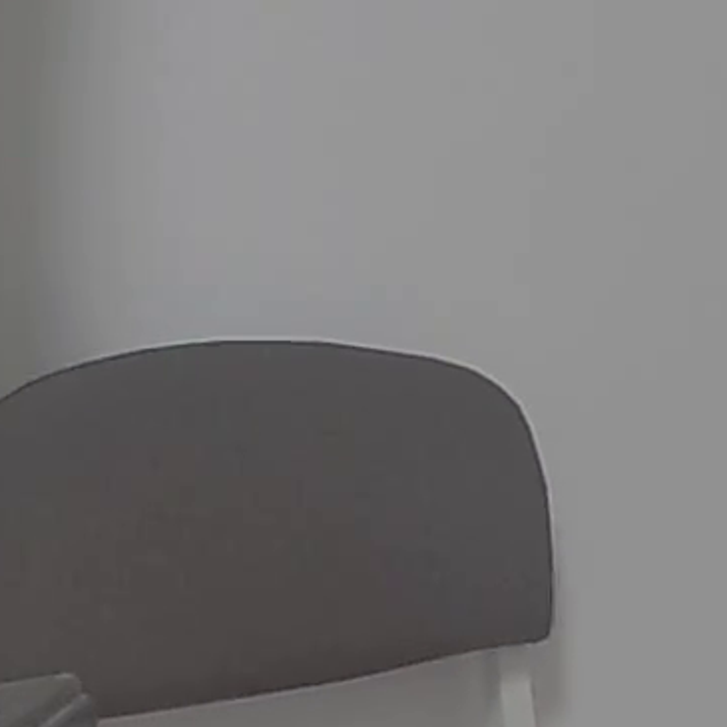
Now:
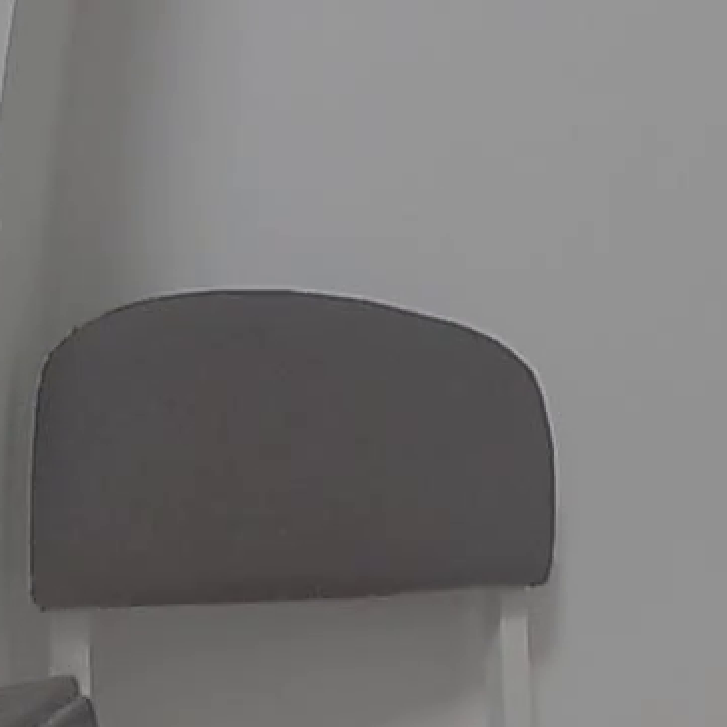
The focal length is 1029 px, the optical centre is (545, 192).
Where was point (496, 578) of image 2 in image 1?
[493, 640]
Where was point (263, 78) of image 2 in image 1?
[192, 93]
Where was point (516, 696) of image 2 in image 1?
out of view
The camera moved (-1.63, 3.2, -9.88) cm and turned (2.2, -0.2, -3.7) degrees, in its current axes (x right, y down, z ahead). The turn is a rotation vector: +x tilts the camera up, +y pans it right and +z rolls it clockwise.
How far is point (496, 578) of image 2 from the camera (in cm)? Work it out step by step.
Match in image 1: (493, 640)
Lens distortion: too large to triangulate
Depth ≈ 72.9 cm
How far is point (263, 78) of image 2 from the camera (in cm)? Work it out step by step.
Match in image 1: (192, 93)
Lens distortion: too large to triangulate
Depth ≈ 79.6 cm
